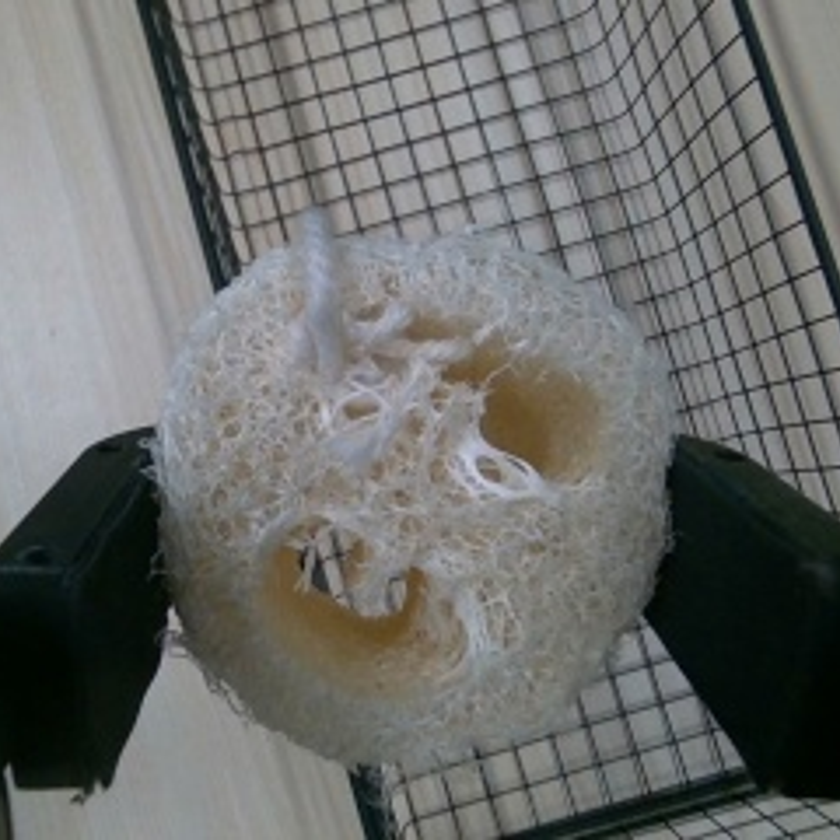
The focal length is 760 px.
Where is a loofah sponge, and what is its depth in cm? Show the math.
Pixel: (411, 449)
Edges: (373, 762), (446, 238)
Span in pixels = √((446 − 373)² + (762 − 238)²) = 529 px
Actual span ≈ 5.0 cm
Distance from the camera = focal length × actual span ÷ span in pixels = 760 × 5.0 ÷ 529 = 7.2 cm
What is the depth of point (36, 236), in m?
0.27
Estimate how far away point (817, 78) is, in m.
0.26
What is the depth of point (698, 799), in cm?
24.7
